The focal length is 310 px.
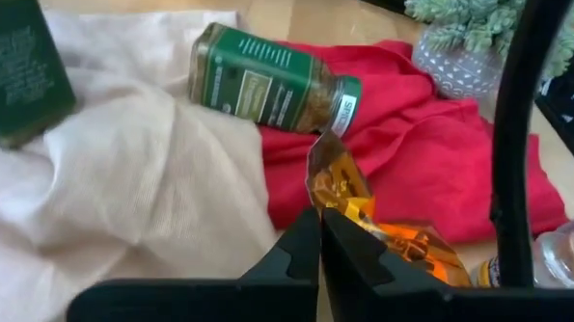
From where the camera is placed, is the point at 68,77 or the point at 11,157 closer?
the point at 11,157

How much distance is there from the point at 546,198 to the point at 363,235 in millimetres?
169

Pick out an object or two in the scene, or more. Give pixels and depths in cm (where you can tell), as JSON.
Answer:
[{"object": "orange-brown packet", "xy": [376, 228]}, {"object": "beige cloth", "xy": [136, 174], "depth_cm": 11.9}, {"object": "red cloth", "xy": [424, 156], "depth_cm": 20.5}]

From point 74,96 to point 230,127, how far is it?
84 millimetres

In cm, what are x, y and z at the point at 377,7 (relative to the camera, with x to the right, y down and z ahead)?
(13.2, -22.4, 45.8)

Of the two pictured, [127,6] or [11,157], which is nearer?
[11,157]

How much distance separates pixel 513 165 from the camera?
72 millimetres

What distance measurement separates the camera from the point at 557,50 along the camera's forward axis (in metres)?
0.253

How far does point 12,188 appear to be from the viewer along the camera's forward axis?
5.20 inches

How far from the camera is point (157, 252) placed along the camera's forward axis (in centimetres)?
11.4

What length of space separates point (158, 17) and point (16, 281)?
0.692 ft

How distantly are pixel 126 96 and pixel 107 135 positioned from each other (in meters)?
0.046

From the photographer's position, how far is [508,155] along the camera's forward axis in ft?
0.236

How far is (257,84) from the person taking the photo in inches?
7.44

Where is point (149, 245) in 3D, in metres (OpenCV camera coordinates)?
(-0.050, 0.031, 0.111)

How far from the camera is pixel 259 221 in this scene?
0.143m

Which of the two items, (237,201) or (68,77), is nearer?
(237,201)

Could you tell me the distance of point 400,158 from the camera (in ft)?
0.669
